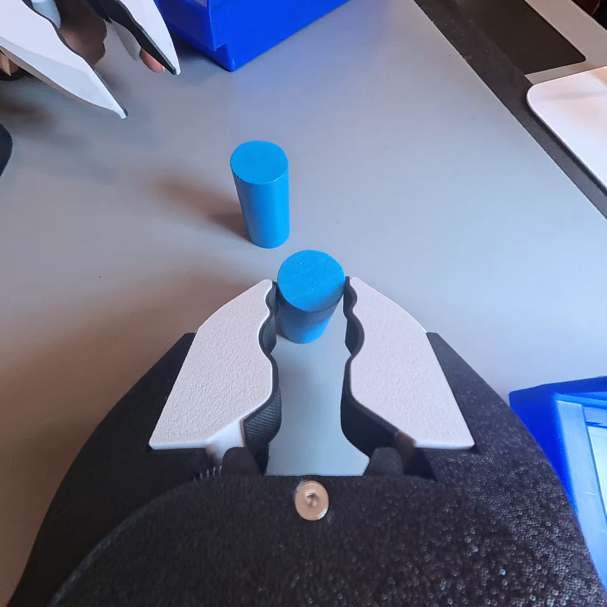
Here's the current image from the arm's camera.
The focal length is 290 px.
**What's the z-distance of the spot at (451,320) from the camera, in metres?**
Depth: 0.18 metres.

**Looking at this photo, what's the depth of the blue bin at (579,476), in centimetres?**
It's about 11 centimetres away.

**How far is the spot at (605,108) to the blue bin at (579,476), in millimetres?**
About 344 millimetres.

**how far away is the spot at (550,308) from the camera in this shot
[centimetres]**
I'd say 19 centimetres.

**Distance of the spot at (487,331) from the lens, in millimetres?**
183 millimetres from the camera.

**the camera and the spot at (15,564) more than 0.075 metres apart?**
yes

